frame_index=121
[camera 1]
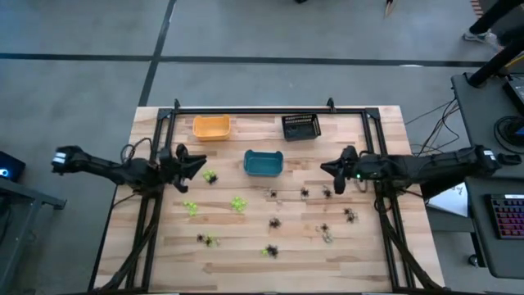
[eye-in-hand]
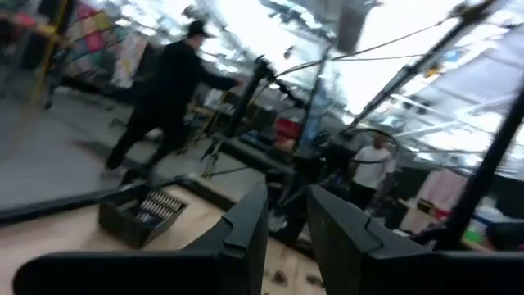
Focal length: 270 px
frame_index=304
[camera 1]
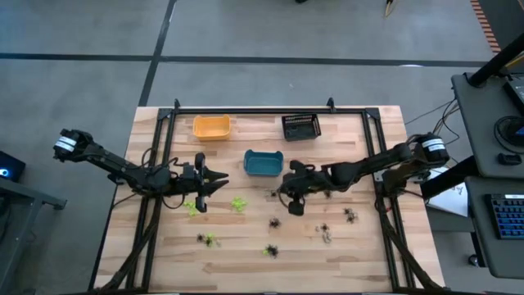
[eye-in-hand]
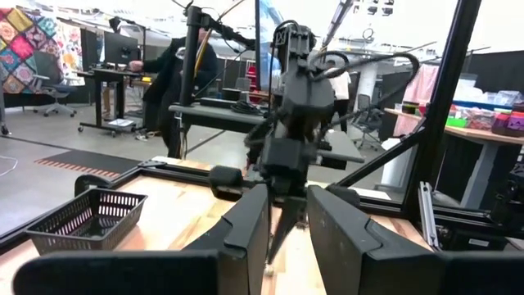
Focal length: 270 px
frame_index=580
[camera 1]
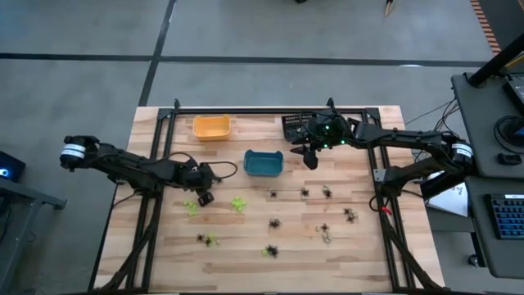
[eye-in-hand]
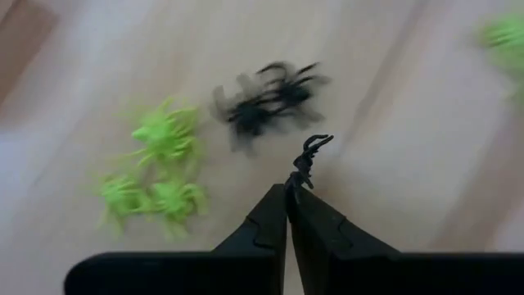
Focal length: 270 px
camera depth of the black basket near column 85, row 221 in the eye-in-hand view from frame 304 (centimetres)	48
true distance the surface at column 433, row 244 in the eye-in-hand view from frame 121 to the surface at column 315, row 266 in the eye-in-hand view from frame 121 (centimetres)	31
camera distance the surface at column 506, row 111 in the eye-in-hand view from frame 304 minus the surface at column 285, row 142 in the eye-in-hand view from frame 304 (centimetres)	164
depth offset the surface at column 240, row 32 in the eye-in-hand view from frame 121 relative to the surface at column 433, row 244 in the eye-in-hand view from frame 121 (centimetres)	356
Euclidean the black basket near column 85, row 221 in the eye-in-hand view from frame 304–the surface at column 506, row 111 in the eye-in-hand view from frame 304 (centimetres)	260
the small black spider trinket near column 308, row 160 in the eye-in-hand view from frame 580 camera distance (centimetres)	12
